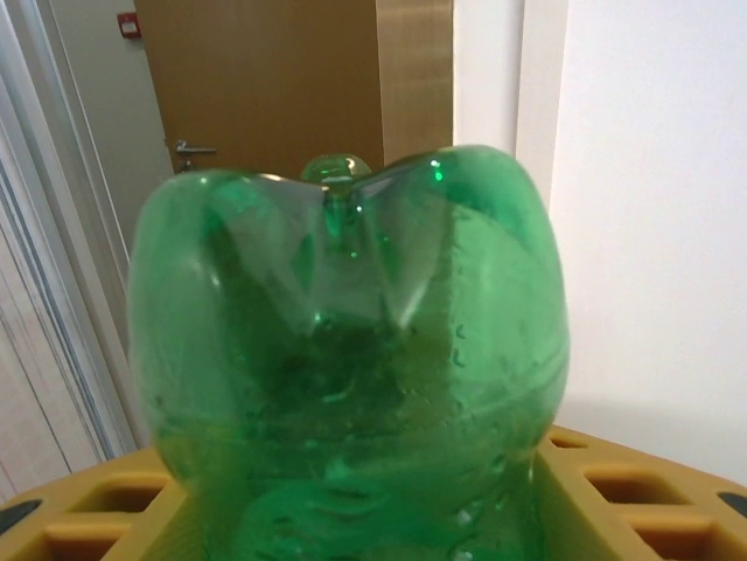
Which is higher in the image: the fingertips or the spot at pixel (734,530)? the fingertips
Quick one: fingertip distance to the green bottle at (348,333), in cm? 3.9cm
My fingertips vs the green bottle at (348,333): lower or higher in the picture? lower
